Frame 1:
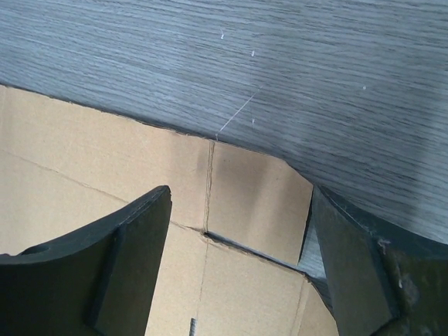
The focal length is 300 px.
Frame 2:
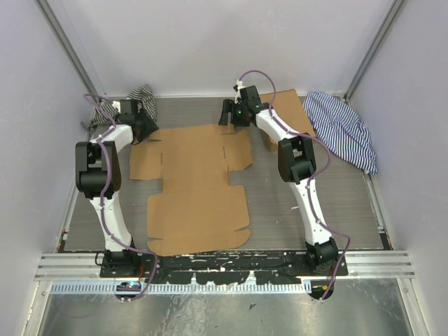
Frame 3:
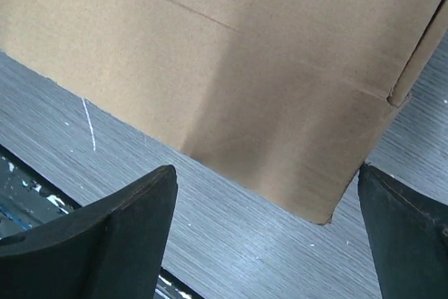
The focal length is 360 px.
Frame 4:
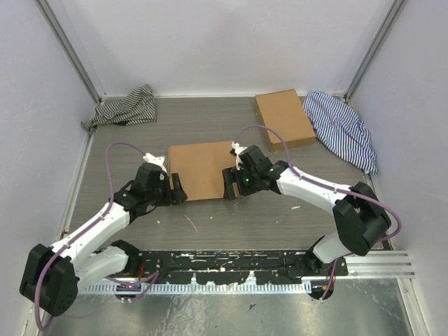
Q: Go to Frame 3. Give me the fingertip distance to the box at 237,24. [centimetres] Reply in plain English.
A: About 6.0 centimeters.
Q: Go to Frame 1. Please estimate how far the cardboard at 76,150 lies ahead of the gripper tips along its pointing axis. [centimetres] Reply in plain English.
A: 6.5 centimeters along the approach axis.
